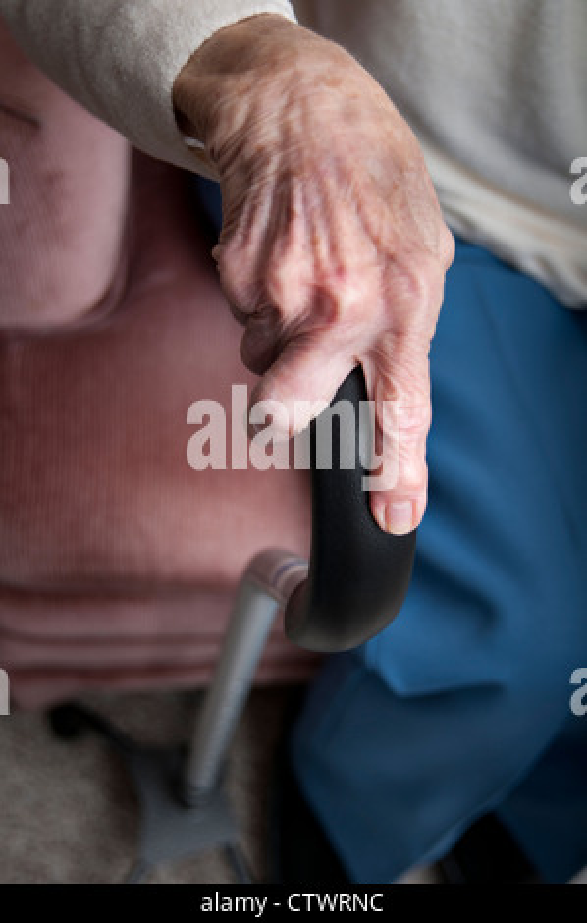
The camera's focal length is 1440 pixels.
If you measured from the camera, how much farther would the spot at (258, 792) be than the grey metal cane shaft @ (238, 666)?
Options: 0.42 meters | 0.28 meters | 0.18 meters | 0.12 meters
0.28 meters
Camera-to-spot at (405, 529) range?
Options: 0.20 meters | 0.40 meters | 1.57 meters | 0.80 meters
0.80 meters
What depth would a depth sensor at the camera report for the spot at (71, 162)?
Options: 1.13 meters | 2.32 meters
1.13 meters
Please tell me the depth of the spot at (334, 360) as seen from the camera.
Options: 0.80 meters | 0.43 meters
0.80 meters
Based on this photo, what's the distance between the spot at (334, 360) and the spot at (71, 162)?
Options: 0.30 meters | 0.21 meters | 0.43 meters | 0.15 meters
0.43 meters
